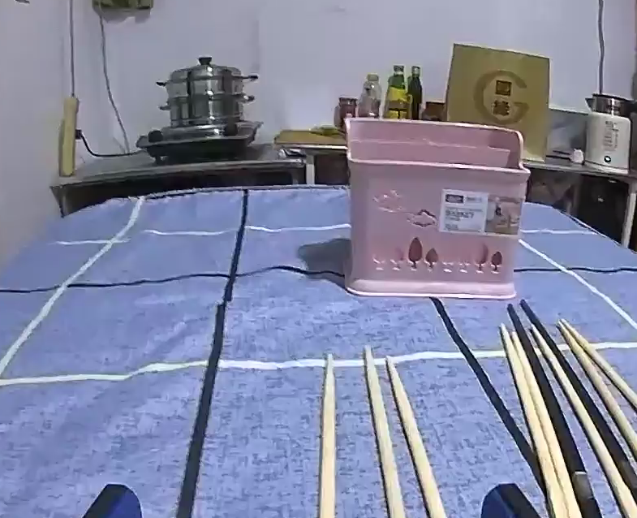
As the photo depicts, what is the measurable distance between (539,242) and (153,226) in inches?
18.74

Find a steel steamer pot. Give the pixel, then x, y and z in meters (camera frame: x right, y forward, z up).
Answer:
(210, 98), at (-0.316, 1.426, 0.490)

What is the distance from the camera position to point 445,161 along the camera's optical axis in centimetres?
41.7

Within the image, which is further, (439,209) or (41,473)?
(439,209)

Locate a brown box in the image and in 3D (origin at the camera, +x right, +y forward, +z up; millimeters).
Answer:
(499, 98), at (497, 1286, 465)

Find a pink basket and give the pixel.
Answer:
[436, 209]

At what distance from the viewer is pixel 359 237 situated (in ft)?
1.318

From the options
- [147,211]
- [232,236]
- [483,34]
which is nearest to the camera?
[232,236]

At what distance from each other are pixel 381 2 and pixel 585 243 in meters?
1.402

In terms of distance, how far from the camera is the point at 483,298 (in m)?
0.400

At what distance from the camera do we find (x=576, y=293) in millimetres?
414

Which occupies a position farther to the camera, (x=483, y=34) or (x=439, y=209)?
(x=483, y=34)

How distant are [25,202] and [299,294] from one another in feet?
3.708

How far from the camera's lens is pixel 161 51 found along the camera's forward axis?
1.686 metres

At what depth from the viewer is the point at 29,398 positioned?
0.852ft

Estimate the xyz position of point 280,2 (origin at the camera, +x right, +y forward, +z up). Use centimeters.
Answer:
(-13.2, 164.1, 94.4)

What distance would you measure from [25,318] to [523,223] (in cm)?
60.7

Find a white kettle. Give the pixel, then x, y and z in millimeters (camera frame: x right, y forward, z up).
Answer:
(612,131), at (871, 1287, 422)

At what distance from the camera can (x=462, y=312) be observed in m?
0.371

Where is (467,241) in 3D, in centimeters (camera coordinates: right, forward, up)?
(12.1, 39.5, 1.7)

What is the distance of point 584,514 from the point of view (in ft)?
0.576
